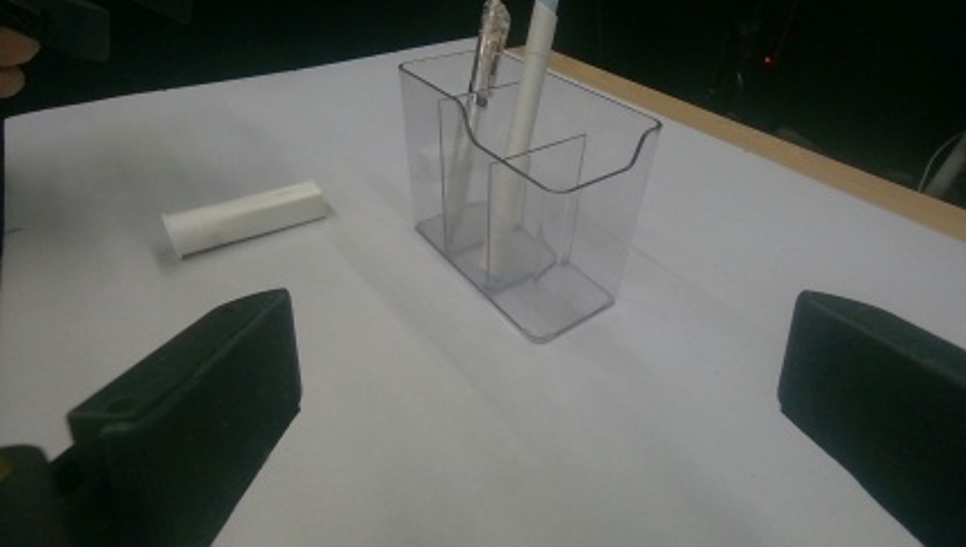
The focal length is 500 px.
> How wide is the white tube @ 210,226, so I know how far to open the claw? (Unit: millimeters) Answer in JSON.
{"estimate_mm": 22}
